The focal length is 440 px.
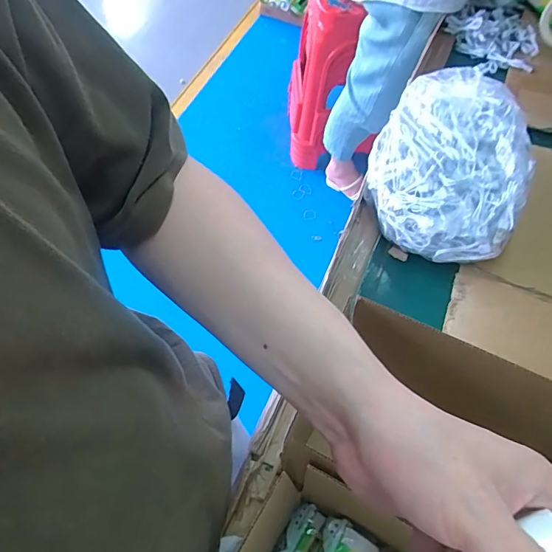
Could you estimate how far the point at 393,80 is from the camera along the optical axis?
44.61 inches

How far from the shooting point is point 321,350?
228mm

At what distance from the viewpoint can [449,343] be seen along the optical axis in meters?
0.414

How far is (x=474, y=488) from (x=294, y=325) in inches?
4.32

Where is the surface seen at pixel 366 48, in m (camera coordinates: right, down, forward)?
(0.236, -0.594, 1.150)

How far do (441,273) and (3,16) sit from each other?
61.2cm

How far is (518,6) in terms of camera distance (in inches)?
40.98

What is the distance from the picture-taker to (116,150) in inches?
9.32

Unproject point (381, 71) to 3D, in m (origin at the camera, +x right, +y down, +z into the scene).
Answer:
(0.273, -0.532, 1.146)

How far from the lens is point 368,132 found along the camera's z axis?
4.407 ft

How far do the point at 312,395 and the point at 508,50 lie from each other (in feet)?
3.355

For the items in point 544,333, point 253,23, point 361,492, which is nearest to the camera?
point 361,492

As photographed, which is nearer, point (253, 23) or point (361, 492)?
point (361, 492)

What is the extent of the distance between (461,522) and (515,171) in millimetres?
581

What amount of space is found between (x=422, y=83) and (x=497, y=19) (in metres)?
0.418

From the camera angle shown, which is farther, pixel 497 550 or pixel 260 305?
pixel 260 305

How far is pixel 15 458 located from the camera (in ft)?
0.517

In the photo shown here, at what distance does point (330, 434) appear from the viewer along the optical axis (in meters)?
0.226

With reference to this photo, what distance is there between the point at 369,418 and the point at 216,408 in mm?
232

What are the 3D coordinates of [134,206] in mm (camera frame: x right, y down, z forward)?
(-84, -42, 263)

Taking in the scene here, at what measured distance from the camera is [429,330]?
1.370 ft

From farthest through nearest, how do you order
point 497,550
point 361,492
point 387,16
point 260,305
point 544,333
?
point 387,16, point 544,333, point 260,305, point 361,492, point 497,550
